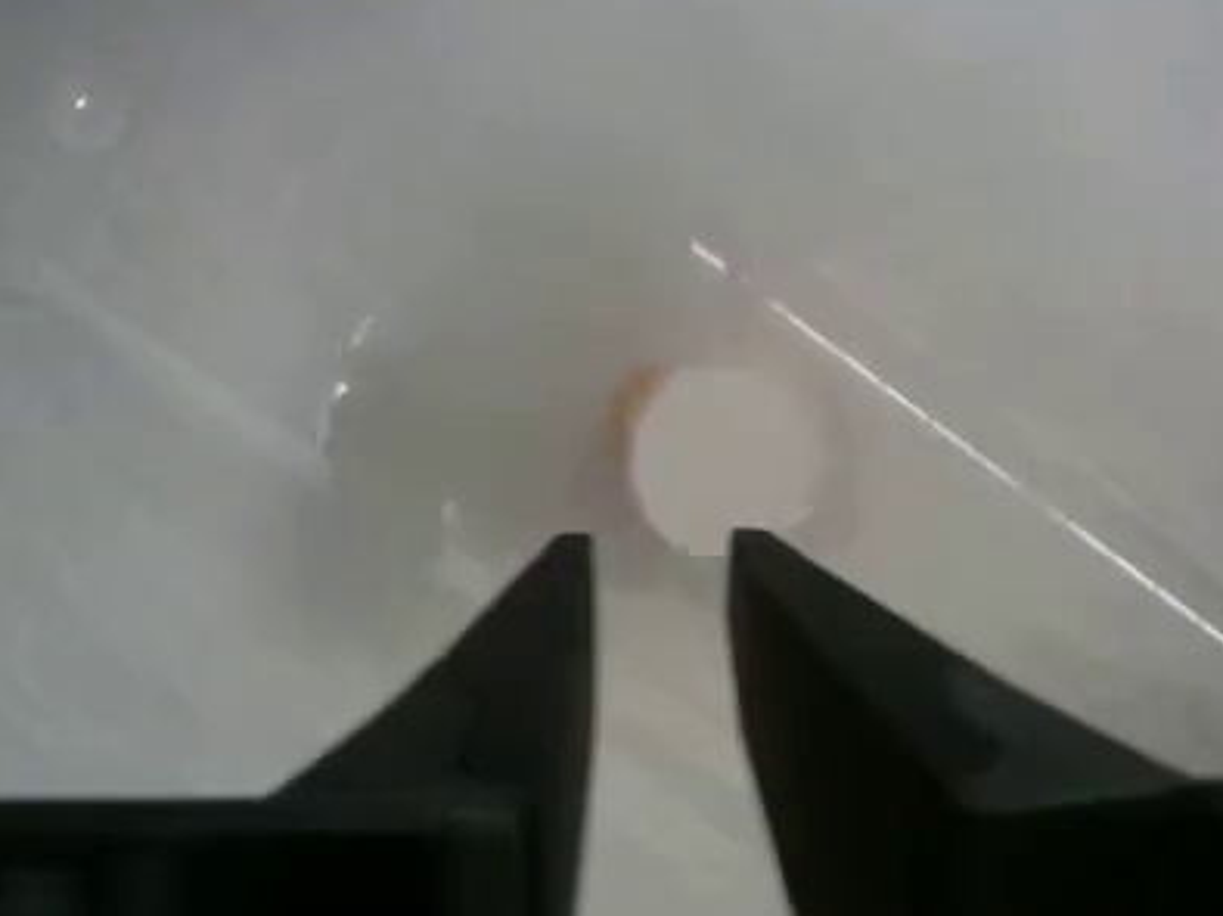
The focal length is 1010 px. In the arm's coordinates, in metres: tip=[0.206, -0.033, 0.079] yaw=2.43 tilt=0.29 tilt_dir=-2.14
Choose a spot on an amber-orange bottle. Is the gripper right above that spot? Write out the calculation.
Amber-orange bottle: at (731, 461)
Where the gripper would land: (668, 536)
Offset right in the image ≈ 0.008 m
Offset up in the image ≈ 0.011 m
Image right, in the arm's axes = (cos(yaw), sin(yaw)) = (cos(2.43), sin(2.43)) = (-0.757, 0.653)
Image up, in the arm's axes = (-sin(yaw), cos(yaw)) = (-0.653, -0.757)
Move = offset right × image right + offset up × image up = 0.008 × (-0.757, 0.653) + 0.011 × (-0.653, -0.757) = (-0.013, -0.003) m
Goal = tip + move = (0.206, -0.033) + (-0.013, -0.003) = (0.193, -0.036) m
Distance to move = √((-0.013)² + (-0.003)²) = 0.013 m
Lined up (within 0.02 m)? 0.013 < 0.02, so yes
